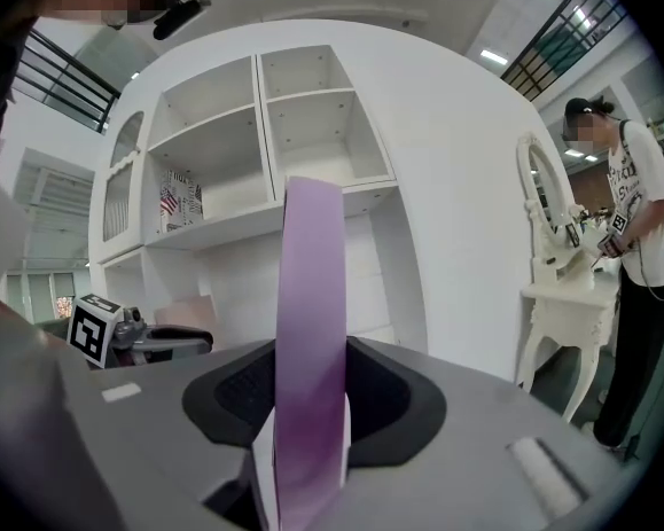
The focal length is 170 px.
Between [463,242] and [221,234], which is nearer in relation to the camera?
[221,234]

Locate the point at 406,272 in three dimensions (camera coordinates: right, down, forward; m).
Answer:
(0.196, 0.019, 0.441)

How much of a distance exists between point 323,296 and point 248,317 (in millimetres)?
644

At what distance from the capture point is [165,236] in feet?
1.075

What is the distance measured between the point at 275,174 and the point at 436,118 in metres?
0.816

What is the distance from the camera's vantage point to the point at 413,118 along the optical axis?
581mm

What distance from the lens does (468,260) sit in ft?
2.012

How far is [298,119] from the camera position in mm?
434

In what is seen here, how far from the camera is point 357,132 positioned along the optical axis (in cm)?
45.5

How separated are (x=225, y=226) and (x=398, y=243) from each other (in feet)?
1.504

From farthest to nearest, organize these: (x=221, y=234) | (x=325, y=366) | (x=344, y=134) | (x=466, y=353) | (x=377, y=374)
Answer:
(x=466, y=353), (x=344, y=134), (x=221, y=234), (x=325, y=366), (x=377, y=374)

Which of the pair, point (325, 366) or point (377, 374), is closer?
point (377, 374)

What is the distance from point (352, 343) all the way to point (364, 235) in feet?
1.863

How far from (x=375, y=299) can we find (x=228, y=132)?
0.764 metres

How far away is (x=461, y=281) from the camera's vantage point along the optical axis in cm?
61.5

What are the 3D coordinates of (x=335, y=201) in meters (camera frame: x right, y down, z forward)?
(0.003, -0.042, 0.109)

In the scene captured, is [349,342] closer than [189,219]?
Yes

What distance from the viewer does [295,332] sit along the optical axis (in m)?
0.086

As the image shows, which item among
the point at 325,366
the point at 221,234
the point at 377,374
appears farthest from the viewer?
the point at 221,234

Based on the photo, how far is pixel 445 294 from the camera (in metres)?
0.613

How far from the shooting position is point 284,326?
86mm

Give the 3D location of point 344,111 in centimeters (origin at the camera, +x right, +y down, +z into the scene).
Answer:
(5.0, -49.0, 43.9)

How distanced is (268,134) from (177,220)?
0.404 meters
